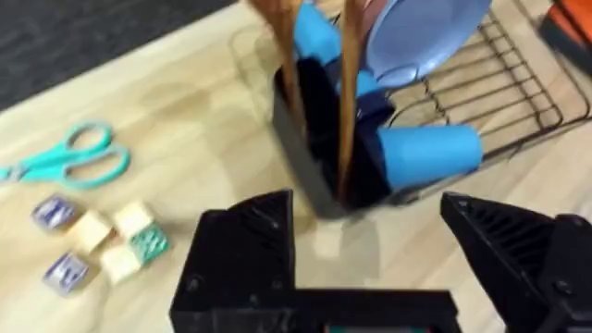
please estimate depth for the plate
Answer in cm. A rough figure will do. That's 43 centimeters.
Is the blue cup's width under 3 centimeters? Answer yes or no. no
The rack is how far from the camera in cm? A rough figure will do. The camera is 52 centimeters from the rack.
